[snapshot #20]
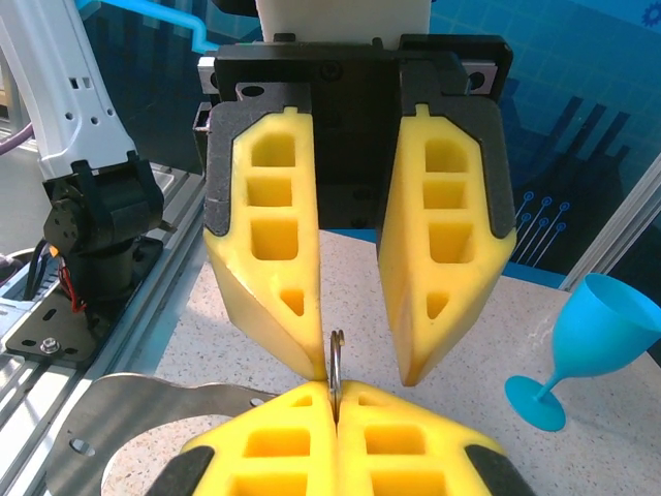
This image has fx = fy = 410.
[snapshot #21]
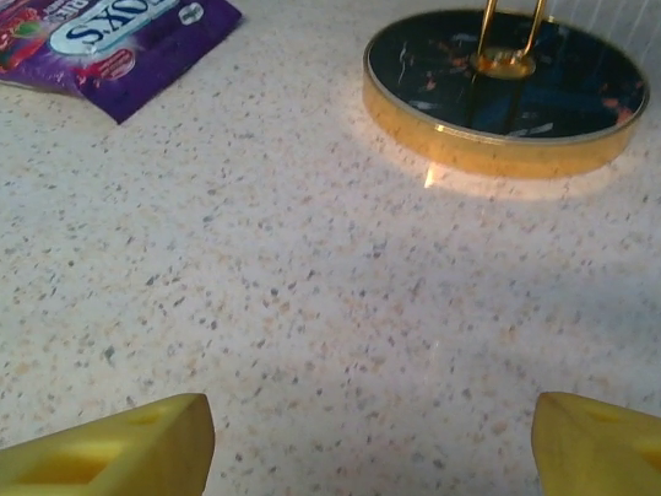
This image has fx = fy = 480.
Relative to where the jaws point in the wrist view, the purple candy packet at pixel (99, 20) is 6.5 centimetres up.
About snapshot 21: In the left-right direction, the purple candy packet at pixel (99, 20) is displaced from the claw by 15.3 centimetres to the left.
